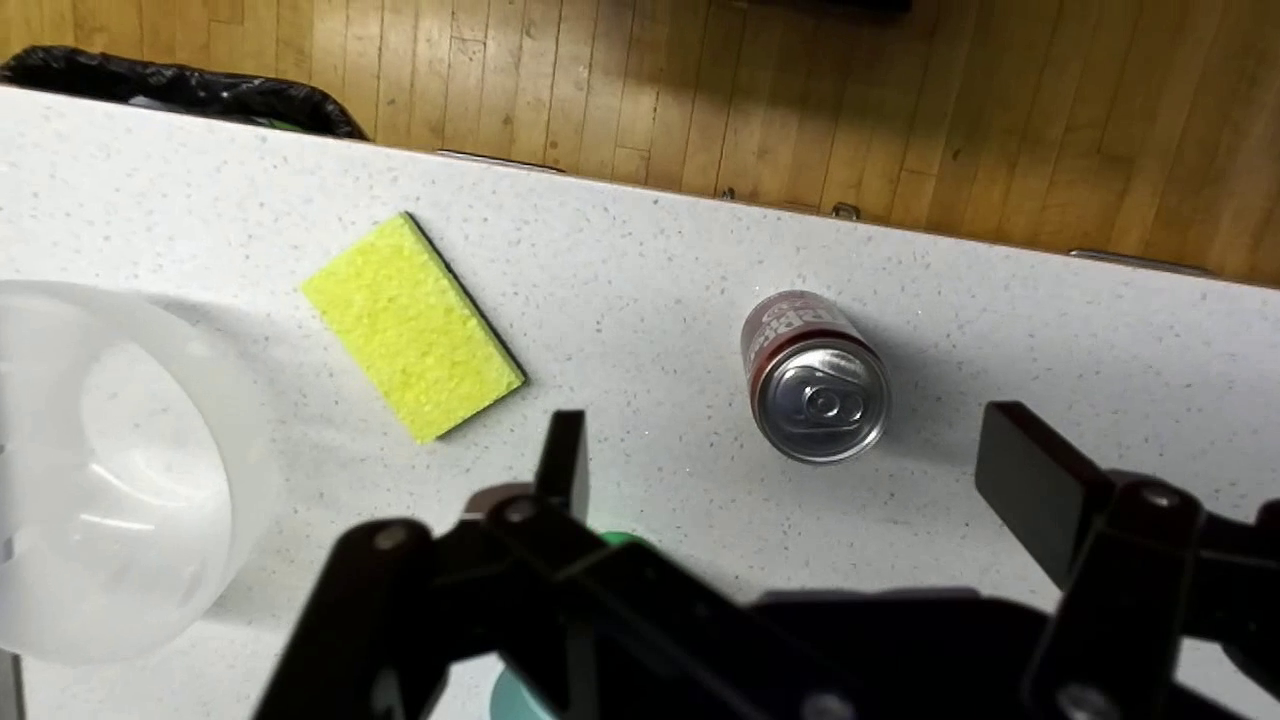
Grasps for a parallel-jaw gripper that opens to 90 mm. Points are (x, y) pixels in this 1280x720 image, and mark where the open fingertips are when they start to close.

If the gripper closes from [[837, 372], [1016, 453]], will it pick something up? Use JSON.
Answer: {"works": false, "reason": "finger_hits_object"}

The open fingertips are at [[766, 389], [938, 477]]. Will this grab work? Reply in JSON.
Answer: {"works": false, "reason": "finger_hits_object"}

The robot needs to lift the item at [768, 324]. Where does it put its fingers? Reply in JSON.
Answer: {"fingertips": [[736, 429], [890, 332]]}

